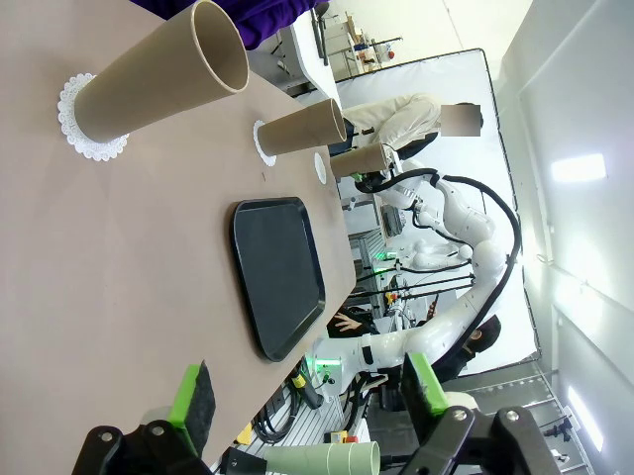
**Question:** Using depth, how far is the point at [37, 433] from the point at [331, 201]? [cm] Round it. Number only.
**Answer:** 101

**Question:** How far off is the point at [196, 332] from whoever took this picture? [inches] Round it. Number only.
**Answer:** 16

